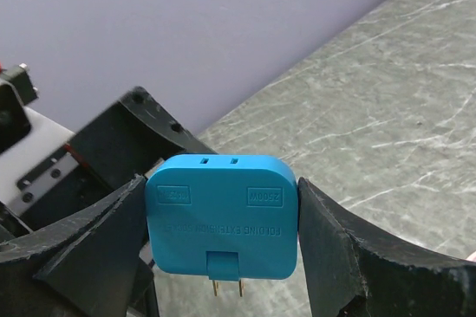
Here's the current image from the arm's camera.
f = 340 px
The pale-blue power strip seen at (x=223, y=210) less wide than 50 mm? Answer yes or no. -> no
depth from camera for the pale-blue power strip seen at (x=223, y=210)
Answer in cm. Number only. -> 13.9
